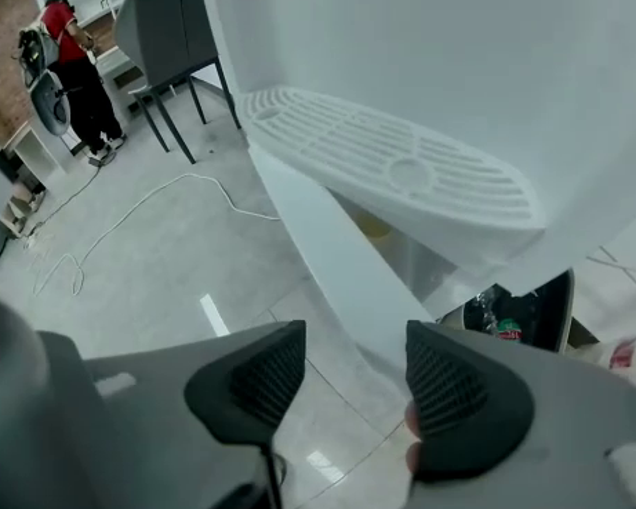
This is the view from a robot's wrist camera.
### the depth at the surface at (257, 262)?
604 millimeters

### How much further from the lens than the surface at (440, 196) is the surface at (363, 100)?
28 millimeters

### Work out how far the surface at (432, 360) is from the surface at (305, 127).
141 millimeters

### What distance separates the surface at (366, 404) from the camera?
397 millimeters

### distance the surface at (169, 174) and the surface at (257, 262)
776 millimeters

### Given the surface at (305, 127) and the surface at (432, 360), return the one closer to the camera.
The surface at (432, 360)

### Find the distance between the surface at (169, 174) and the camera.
914 millimeters

